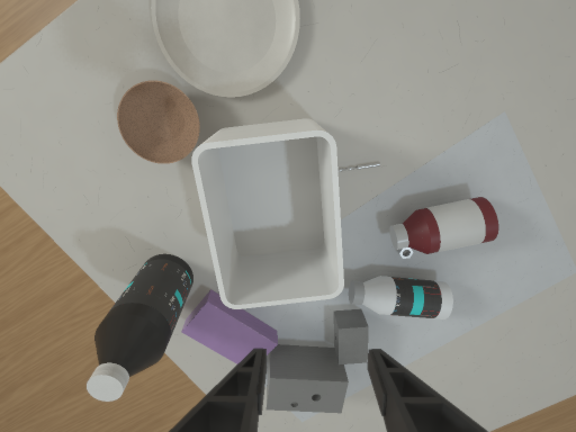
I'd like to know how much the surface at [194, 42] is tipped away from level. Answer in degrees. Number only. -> 0
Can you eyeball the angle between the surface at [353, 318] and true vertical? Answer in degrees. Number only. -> 0
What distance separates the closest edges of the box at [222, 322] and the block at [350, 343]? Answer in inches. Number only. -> 3.2
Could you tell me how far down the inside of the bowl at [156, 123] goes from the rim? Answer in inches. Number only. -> 1.1
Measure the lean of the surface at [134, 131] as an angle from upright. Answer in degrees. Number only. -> 37
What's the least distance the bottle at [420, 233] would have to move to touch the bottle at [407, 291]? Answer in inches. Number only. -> 1.8
